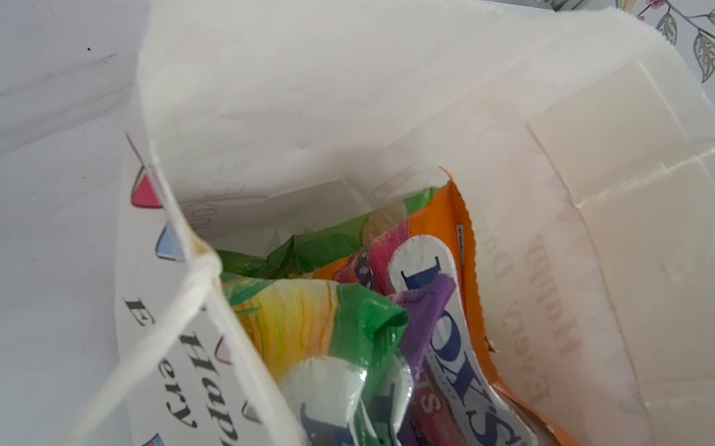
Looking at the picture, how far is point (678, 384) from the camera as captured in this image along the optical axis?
0.188 meters

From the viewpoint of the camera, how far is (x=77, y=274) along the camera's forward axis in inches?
11.21

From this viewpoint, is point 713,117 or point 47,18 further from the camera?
point 47,18

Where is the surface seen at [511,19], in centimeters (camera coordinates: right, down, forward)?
(5.4, -6.8, 16.1)

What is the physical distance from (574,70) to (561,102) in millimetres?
15

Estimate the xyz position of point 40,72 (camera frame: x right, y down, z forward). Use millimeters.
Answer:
(-255, -113, 322)

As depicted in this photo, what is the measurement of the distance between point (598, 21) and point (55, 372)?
0.330m

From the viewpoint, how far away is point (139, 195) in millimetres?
113

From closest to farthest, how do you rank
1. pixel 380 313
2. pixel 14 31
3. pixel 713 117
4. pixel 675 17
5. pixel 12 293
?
pixel 380 313
pixel 713 117
pixel 12 293
pixel 14 31
pixel 675 17

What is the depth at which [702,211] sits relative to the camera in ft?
0.572

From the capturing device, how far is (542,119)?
0.202 m

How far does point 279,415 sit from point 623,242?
0.166 meters

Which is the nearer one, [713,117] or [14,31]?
[713,117]

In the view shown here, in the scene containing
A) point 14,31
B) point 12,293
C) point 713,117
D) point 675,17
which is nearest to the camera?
point 713,117

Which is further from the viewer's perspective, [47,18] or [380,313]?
[47,18]

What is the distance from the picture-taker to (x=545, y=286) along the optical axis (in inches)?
8.68

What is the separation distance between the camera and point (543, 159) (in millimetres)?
210

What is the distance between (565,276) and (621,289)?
0.072 ft

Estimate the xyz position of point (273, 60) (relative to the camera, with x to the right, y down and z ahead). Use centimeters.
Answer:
(-2.7, -4.8, 13.4)

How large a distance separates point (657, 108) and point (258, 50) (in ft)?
0.487

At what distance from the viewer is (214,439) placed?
0.428 feet

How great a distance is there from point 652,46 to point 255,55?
0.469ft

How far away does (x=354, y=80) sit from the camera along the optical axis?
0.169 meters
